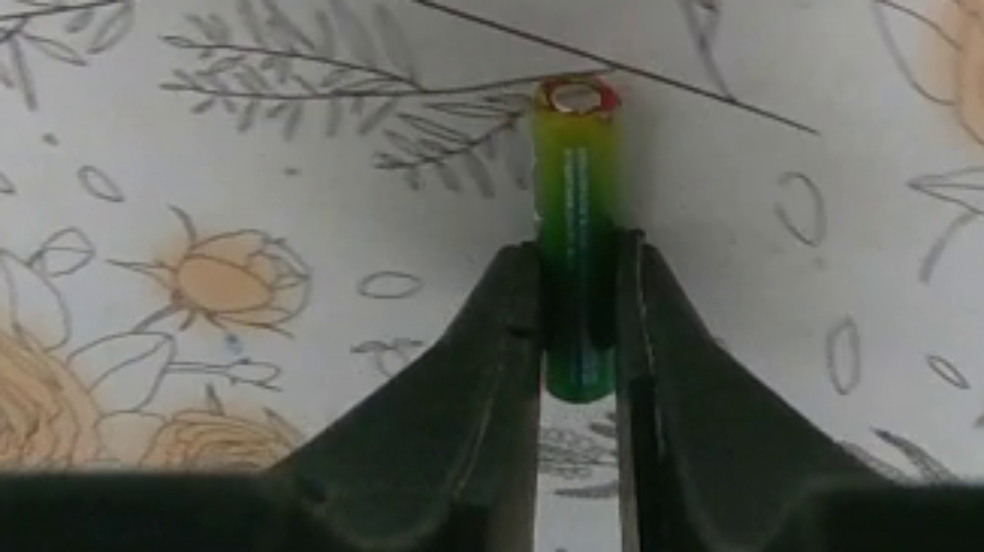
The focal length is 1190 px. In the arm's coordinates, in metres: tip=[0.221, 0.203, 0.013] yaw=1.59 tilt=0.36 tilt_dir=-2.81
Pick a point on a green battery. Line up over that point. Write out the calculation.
Green battery: at (575, 107)
Spot straight below the gripper: (581, 271)
Gap right in the picture ≈ -0.001 m
Gap up in the picture ≈ 0.024 m
Picture right, in the arm's axes = (cos(yaw), sin(yaw)) = (cos(1.59), sin(1.59)) = (-0.019, 1.000)
Picture up, in the arm's axes = (-sin(yaw), cos(yaw)) = (-1.000, -0.019)
Move = gap right × picture right + gap up × picture up = -0.001 × (-0.019, 1.000) + 0.024 × (-1.000, -0.019) = (-0.024, -0.001) m
Target = tip + move = (0.221, 0.203) + (-0.024, -0.001) = (0.197, 0.202) m
Distance to move = √((-0.024)² + (-0.001)²) = 0.024 m
Lined up to begin with (within 0.02 m)? 0.024 ≥ 0.02, so no
